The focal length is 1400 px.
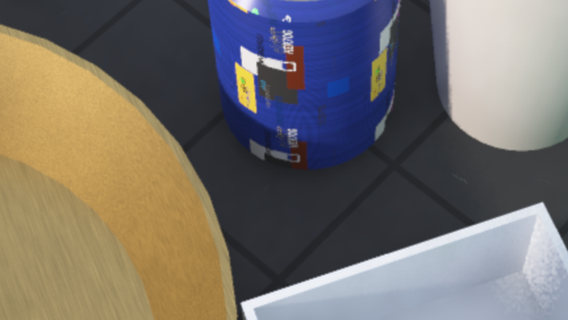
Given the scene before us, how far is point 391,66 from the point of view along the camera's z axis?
461mm

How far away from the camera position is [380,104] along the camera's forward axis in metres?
0.471

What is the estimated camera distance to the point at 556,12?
40.2 cm

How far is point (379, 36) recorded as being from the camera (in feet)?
1.417

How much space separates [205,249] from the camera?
43.2cm

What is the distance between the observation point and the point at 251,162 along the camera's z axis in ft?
1.616
